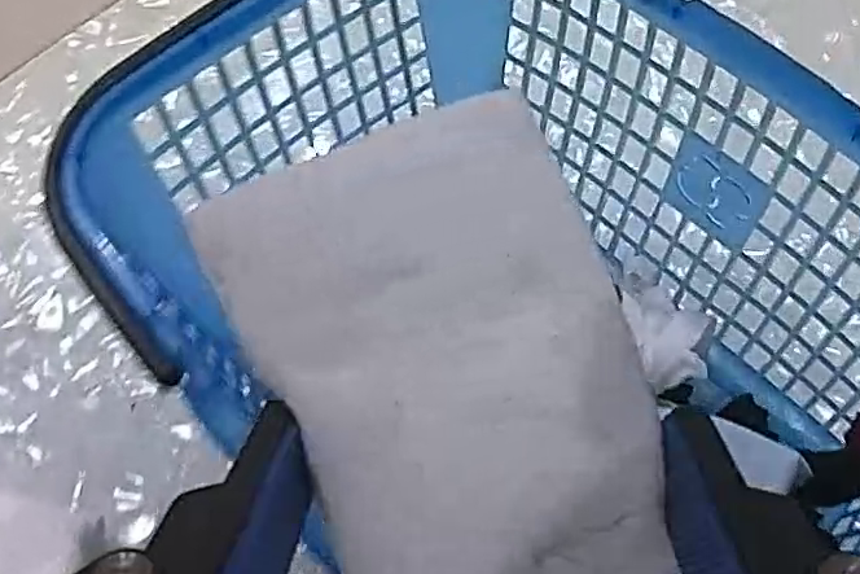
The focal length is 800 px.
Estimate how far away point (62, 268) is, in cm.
32.9
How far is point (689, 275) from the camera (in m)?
0.292
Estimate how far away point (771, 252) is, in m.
0.255
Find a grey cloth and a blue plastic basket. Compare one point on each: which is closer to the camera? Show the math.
Grey cloth: at (413, 285), depth: about 11.0 cm
Blue plastic basket: at (852, 274), depth: about 23.3 cm
Depths: 11.0 < 23.3
Answer: grey cloth
